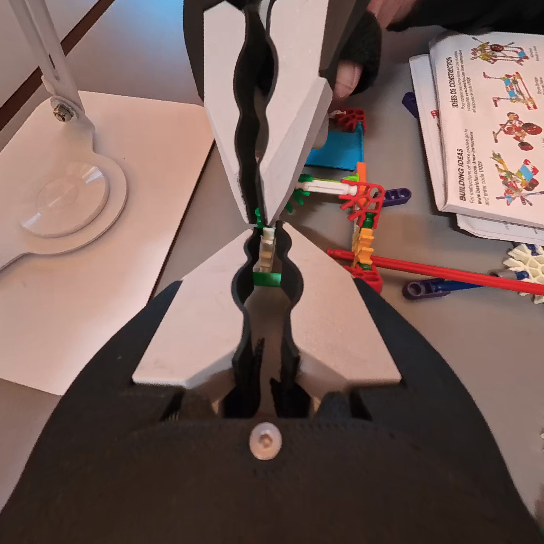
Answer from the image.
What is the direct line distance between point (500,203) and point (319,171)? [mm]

~110 mm

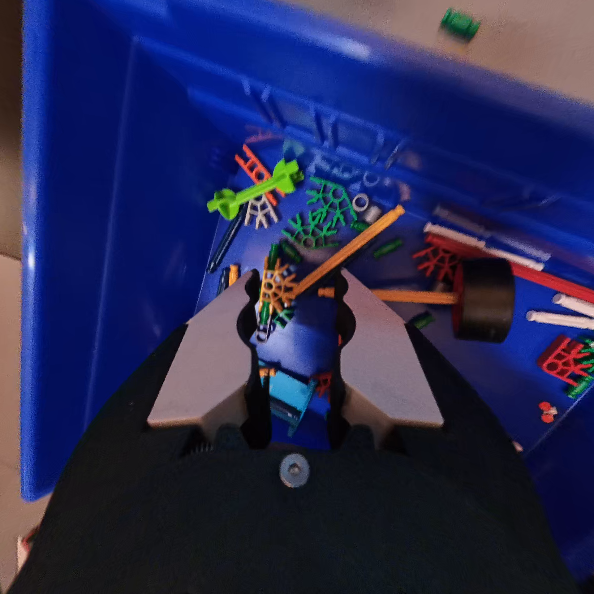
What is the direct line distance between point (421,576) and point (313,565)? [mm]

~16 mm

